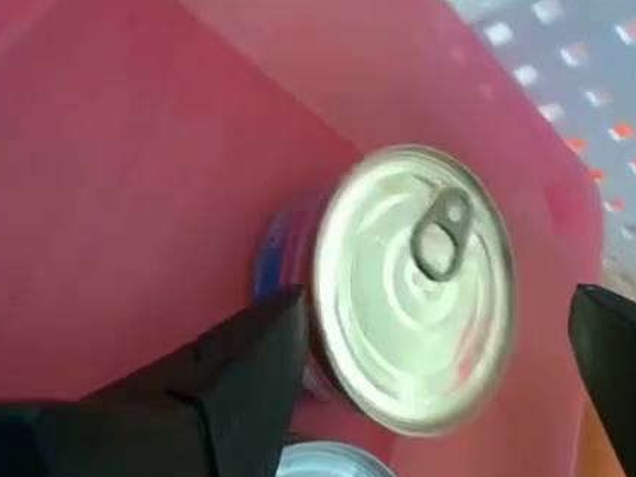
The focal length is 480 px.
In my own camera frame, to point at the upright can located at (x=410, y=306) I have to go down.
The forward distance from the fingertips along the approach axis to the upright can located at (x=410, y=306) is 2 centimetres.
